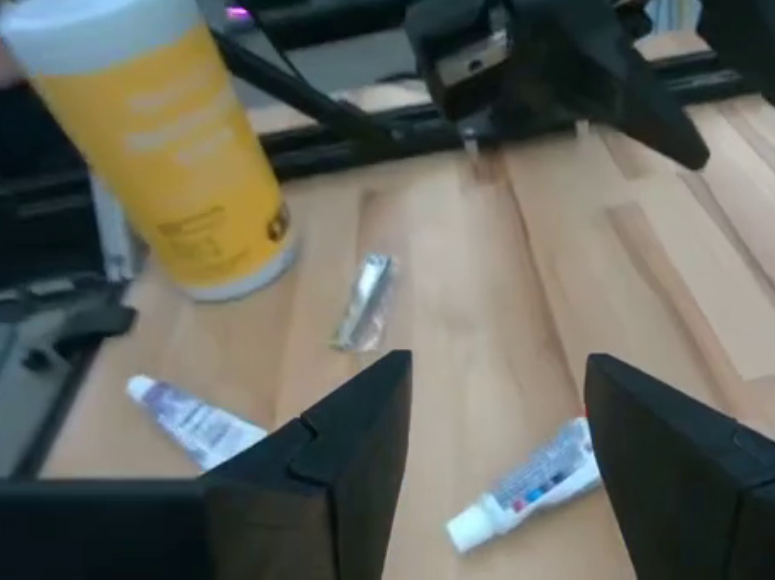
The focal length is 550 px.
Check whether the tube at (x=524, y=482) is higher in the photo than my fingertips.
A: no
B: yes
A
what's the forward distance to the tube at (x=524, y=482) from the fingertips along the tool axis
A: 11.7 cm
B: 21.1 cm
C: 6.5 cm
A
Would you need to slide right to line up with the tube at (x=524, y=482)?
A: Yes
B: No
A
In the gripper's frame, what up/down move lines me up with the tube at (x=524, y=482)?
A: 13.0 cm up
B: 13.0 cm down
B
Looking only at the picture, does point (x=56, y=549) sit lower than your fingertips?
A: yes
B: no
A
